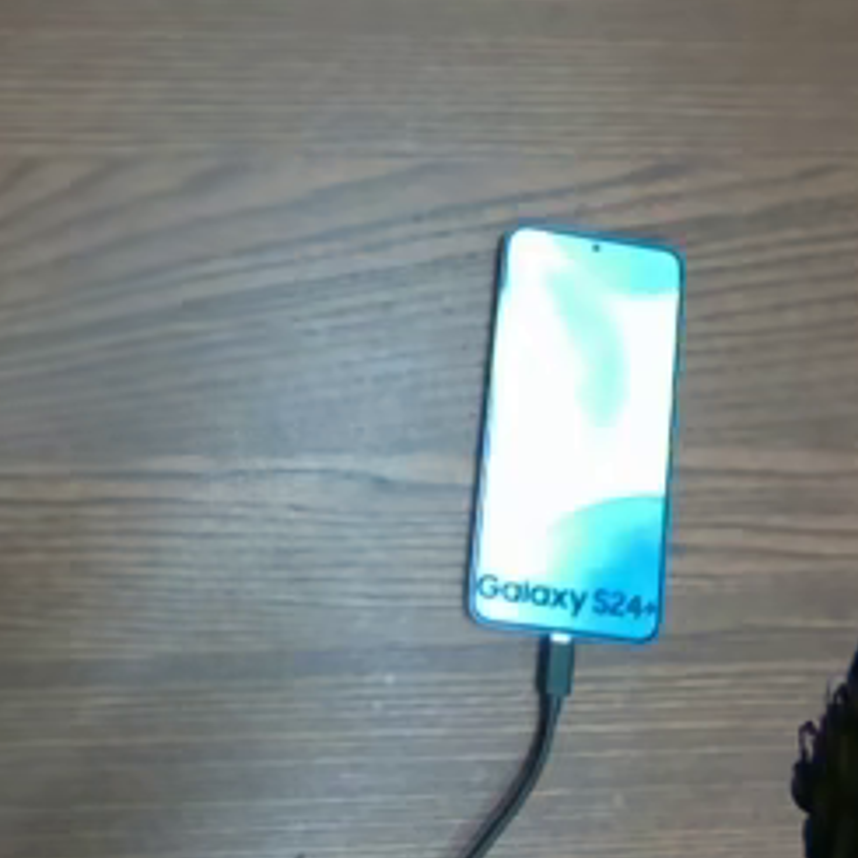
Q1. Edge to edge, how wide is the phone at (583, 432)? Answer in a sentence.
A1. The phone at (583, 432) measures 76 mm across.

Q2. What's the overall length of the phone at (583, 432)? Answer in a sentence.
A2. Taking its longest dimension, the phone at (583, 432) measures about 157 mm.

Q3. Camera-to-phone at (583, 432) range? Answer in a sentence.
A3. From the viewpoint of this photo, the phone at (583, 432) is 446 mm away.

